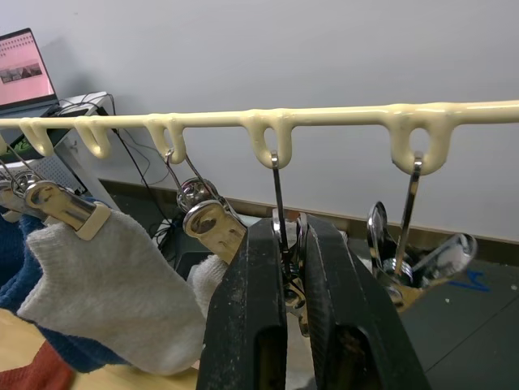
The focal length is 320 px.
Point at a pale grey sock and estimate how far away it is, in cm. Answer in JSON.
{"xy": [109, 288], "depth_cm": 20.5}
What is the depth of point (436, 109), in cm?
8.5
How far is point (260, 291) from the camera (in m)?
0.065
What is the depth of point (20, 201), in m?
0.177
